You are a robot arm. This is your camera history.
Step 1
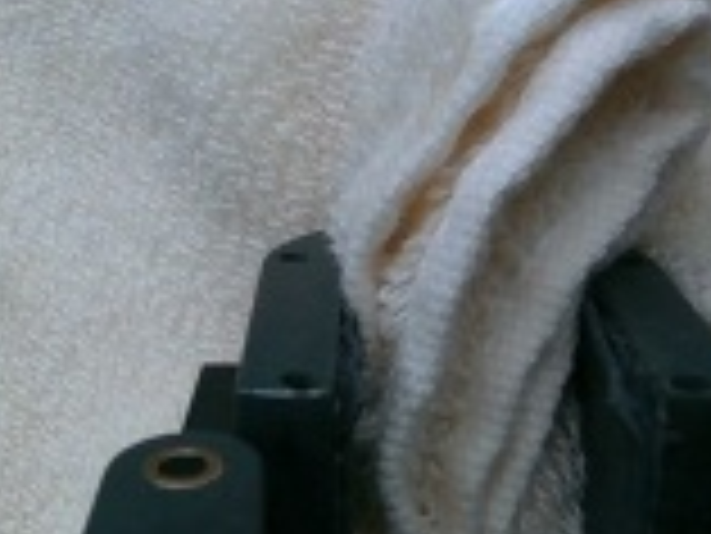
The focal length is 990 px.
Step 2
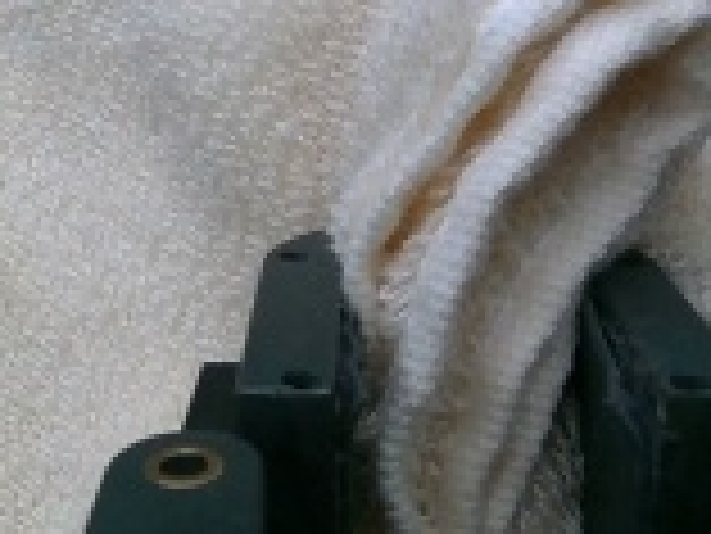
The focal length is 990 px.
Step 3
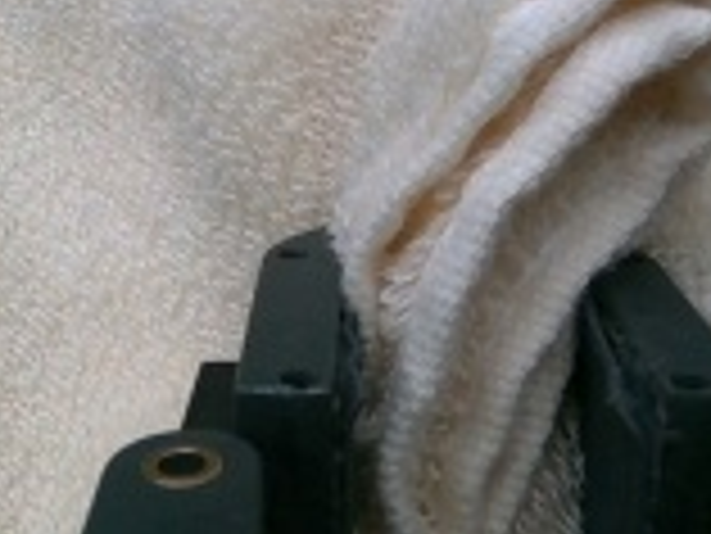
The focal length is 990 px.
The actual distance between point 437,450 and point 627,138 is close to 1.3 inches.
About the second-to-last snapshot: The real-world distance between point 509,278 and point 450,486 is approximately 0.7 inches.
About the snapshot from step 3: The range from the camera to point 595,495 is 3.4 inches.
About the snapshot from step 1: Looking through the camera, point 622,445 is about 3.1 inches away.
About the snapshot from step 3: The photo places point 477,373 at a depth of 3.4 inches.
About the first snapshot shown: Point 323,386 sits 2.9 inches from the camera.
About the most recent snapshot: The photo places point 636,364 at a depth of 3.1 inches.
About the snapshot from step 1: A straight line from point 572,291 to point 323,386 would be 1.0 inches long.
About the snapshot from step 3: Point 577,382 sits 3.5 inches from the camera.
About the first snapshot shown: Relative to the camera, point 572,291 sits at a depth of 3.4 inches.
